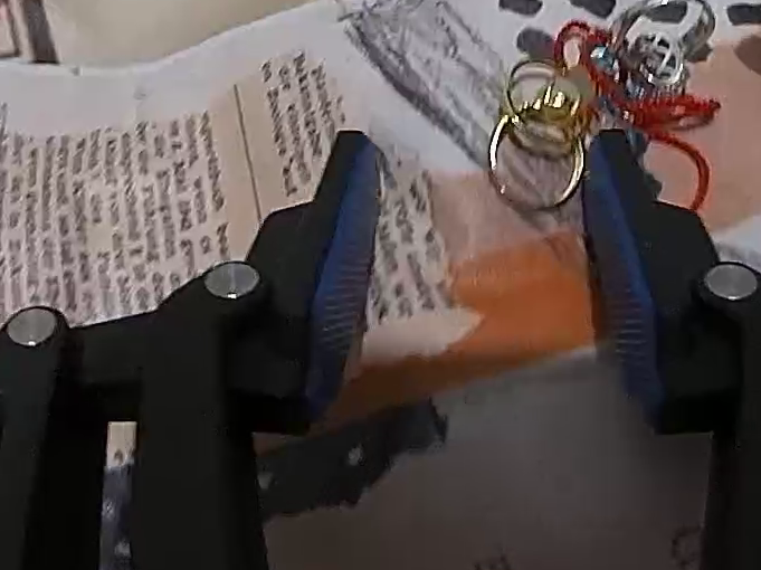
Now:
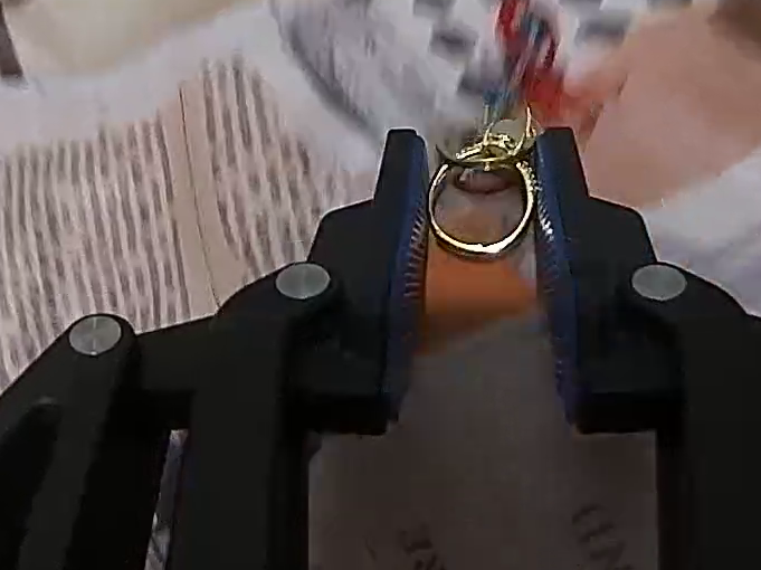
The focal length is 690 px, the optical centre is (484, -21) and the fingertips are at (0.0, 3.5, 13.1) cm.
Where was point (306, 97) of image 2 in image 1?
[380, 98]
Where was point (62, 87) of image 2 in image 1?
[100, 72]
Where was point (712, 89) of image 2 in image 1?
out of view
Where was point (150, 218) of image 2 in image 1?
[192, 216]
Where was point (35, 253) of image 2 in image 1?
[57, 244]
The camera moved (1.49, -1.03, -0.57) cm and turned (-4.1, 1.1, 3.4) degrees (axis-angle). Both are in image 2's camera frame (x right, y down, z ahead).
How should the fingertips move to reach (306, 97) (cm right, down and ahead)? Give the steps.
Same point in image 1: (380, 98)
Lens distortion: small
With the camera's turn undone = (380, 98) rotated by (4.1, -1.1, -3.4) degrees = (373, 54)
Parallax in x = 373 − 306 = 67 px
Pixels from centre = 373 − 484 = -111 px
Depth = (focal length × move right − pixels from centre × move ahead) / parallax = (690 × 1.49 − (-111) × (-0.57)) / 67 = (1028.1 − 63.27) / 67 = 964.83 / 67 = 14.4 cm
Right of the camera = (x − centre x) × depth / focal length = (306 − 484) × 14.4 / 690 = -3.7 cm
Down from the camera = (y − centre y) × depth / focal length = (97 − (-21)) × 14.4 / 690 = 2.5 cm
From the fingertips = (right, down, depth) − fingertips = (-3.7, 2.5, 14.4) − (0.0, 3.5, 13.1) = (-3.7, -1.0, 1.3) cm
Between the fingers? no
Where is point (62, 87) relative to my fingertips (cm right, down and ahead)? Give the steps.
Same point in image 1: (100, 72)
Lens distortion: too large to triangulate
Depth ≈ 15.5 cm
Right of the camera ≈ -11.1 cm
Down from the camera ≈ 2.8 cm
From the fingertips = (right, down, depth) − fingertips = (-11.1, 2.8, 15.5) − (0.0, 3.5, 13.1) = (-11.1, -0.7, 2.4) cm
Between the fingers? no
